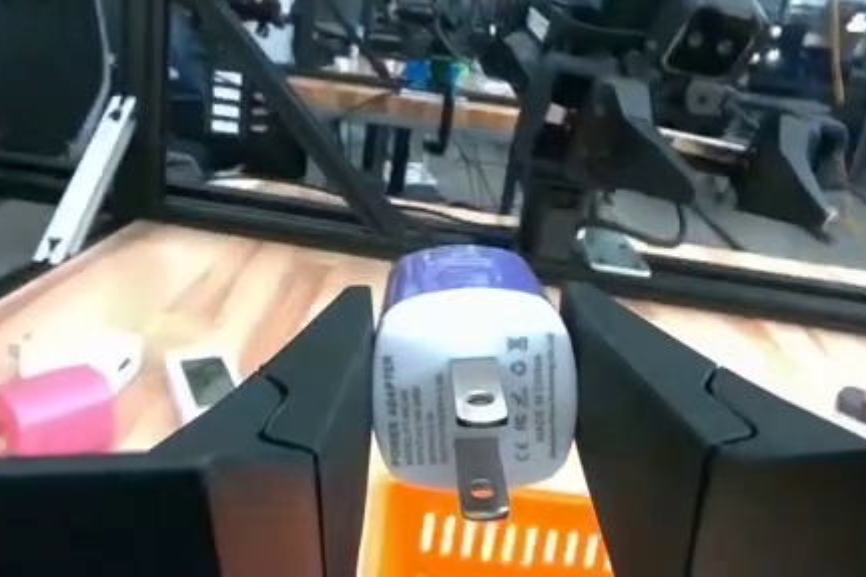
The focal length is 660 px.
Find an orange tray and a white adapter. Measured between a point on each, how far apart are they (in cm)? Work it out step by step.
Orange tray: at (546, 543), depth ~ 22.3 cm
White adapter: at (474, 357), depth ~ 9.6 cm
Offset across the image ~ 10.0 cm
Depth offset = 22.3 - 9.6 = 12.7 cm
Straight-line distance = sqrt(offset across the image**2 + depth offset**2) = sqrt(10.0**2 + 12.7**2) = 16.2 cm
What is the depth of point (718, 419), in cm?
6.3
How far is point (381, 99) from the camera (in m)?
1.53
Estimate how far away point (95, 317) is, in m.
0.41
